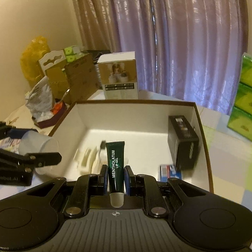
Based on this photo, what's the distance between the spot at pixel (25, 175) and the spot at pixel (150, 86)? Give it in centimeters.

156.7 centimeters.

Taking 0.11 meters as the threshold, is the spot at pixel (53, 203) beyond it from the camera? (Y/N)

N.

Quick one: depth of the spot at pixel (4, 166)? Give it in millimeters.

99 millimeters.

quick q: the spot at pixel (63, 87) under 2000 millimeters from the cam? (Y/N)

Y.

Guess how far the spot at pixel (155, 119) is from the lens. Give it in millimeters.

396 millimeters.

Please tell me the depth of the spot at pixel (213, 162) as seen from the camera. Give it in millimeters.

331 millimeters.

